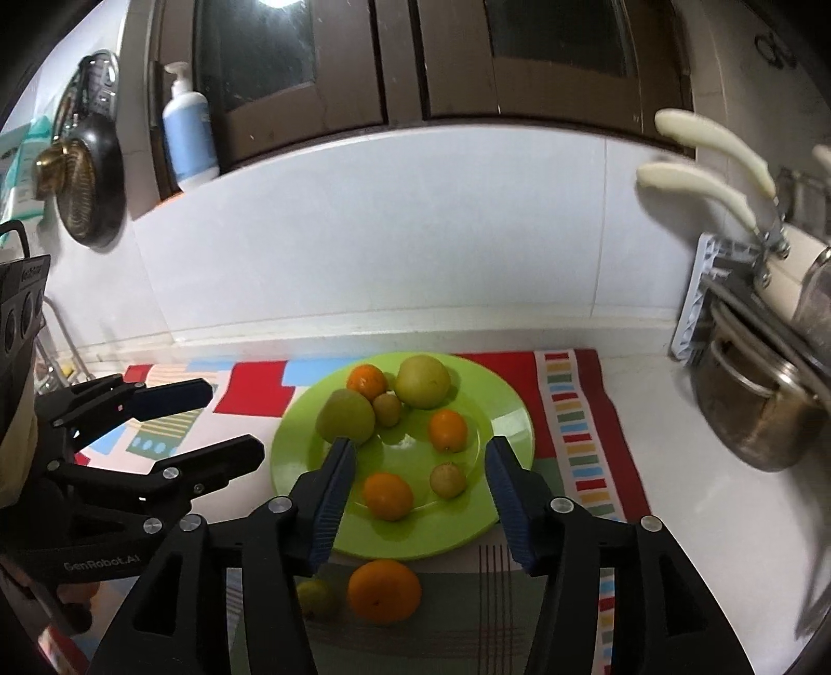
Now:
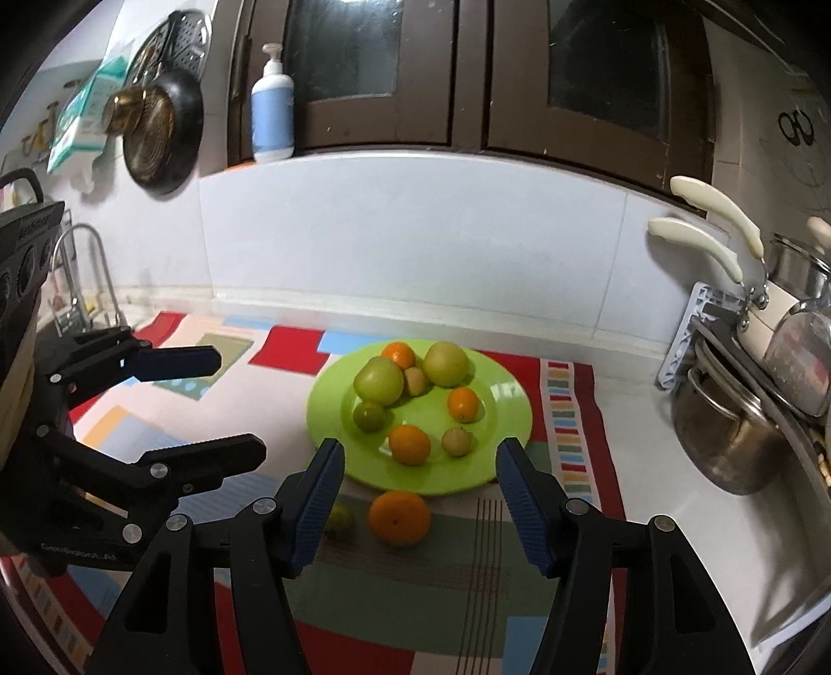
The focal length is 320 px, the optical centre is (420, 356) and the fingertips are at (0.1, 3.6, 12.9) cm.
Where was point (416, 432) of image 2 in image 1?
[392, 478]
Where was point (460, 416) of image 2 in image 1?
[446, 447]
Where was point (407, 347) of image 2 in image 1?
[374, 369]
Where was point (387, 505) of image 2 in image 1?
[366, 582]
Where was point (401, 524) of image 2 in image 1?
[384, 605]
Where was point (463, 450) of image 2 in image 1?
[458, 489]
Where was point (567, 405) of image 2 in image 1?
[574, 404]
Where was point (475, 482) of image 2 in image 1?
[476, 530]
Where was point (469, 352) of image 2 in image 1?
[449, 360]
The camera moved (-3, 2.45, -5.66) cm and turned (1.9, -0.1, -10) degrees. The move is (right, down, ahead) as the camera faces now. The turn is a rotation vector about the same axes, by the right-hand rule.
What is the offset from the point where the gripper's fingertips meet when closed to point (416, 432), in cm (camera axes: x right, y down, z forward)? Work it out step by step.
Same point in image 1: (392, 478)
Lens distortion: too large to triangulate
Depth by eye ≈ 25.6 cm
Right of the camera = (x - centre x) * depth / focal length = (416 - 420) * 25.6 / 320 = -0.3 cm
Down from the camera = (y - centre y) * depth / focal length = (432 - 356) * 25.6 / 320 = 6.1 cm
From the fingertips = (right, down, depth) - fingertips = (-0.3, 6.1, 25.6) - (0.1, 3.6, 12.9) = (-0.4, 2.5, 12.7) cm
Would the fingertips close on that exact spot? no
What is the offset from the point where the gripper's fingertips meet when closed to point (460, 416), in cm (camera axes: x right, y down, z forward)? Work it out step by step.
Same point in image 1: (446, 447)
Lens distortion: small
Without the rotation = (446, 447) rotated by (-1.9, 0.1, 10) degrees = (430, 462)
Disparity in y = 462 - 416 = 46 px
Pixels from centre = 462 - 356 = 106 px
Depth = (focal length * move down - pixels from centre * move ahead) / disparity = (320 * 2.45 - 106 * (-5.66)) / 46 = (784 - (-599.96)) / 46 = 1383.96 / 46 = 30.1 cm
Right of the camera = (x - centre x) * depth / focal length = (460 - 420) * 30.1 / 320 = 3.8 cm
Down from the camera = (y - centre y) * depth / focal length = (416 - 356) * 30.1 / 320 = 5.6 cm
From the fingertips = (right, down, depth) - fingertips = (3.8, 5.6, 30.1) - (0.1, 3.6, 12.9) = (3.7, 2.0, 17.2) cm
Would the fingertips close on that exact spot? no
